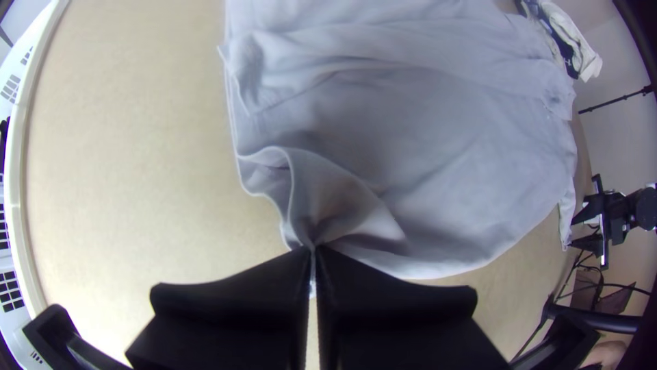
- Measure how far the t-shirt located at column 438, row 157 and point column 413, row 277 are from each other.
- roughly 9.0cm
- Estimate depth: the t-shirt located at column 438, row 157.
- roughly 16.0cm
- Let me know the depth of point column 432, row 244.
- roughly 15.6cm
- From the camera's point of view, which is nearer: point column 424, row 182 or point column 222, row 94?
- point column 222, row 94
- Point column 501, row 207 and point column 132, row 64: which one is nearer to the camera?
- point column 132, row 64
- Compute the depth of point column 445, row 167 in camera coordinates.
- roughly 16.1cm
